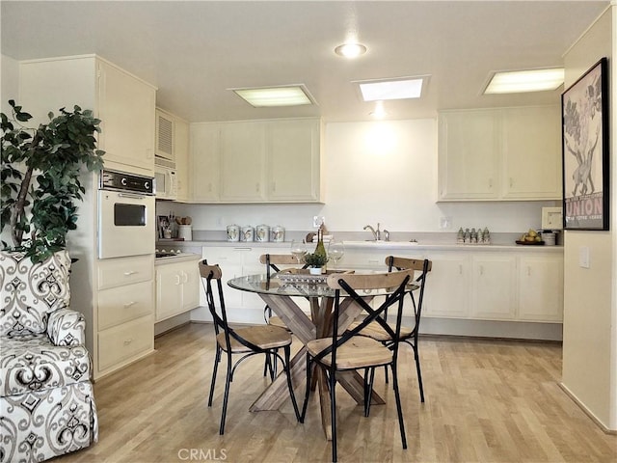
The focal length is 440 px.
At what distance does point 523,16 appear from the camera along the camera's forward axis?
2.51 metres

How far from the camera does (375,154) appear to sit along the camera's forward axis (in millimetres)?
5062

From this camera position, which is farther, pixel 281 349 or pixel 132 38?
pixel 281 349

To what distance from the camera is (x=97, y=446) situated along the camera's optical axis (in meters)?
2.18

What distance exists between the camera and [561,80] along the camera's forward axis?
360 cm

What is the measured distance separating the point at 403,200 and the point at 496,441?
309 centimetres

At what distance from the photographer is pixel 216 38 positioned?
2.79 m

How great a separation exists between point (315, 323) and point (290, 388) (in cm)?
39

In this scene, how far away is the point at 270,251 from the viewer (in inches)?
186

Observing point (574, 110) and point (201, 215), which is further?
point (201, 215)

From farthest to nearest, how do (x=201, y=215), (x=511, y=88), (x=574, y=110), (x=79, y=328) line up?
(x=201, y=215)
(x=511, y=88)
(x=574, y=110)
(x=79, y=328)

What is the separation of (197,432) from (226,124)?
3.55 meters

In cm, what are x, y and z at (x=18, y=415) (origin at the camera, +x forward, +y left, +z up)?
(197, 130, -83)

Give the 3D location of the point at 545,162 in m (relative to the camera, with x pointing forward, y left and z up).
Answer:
(4.35, -2.36, 0.69)

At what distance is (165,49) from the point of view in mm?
2977

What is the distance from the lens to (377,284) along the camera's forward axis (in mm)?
2107

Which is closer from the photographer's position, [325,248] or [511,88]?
[325,248]

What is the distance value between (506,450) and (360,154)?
3563mm

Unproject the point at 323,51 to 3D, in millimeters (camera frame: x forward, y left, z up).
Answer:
(2998, -103, 1234)

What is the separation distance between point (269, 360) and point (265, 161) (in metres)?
2.58

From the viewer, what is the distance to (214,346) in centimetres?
400

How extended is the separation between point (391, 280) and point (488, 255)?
247 centimetres

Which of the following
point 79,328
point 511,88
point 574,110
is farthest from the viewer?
point 511,88
